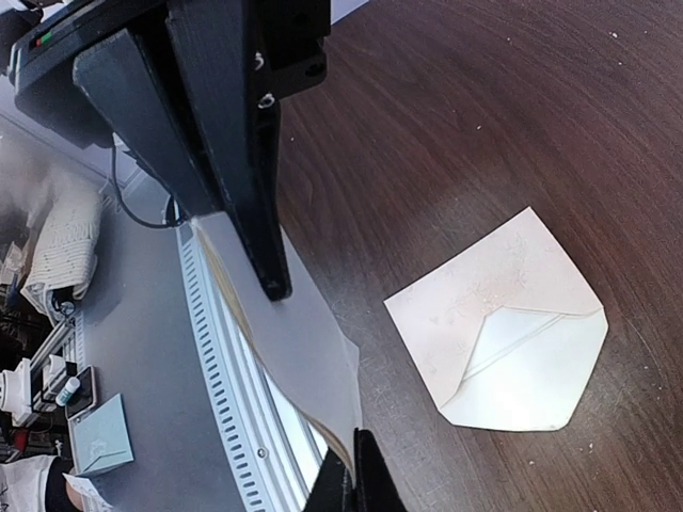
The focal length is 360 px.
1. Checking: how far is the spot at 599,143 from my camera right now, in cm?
28.3 cm
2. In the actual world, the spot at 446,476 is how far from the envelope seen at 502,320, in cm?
13.9 cm
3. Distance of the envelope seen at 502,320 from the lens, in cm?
27.7 cm
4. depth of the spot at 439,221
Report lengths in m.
0.336 m
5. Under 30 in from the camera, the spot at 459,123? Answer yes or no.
yes
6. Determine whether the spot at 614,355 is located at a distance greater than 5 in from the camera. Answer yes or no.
yes
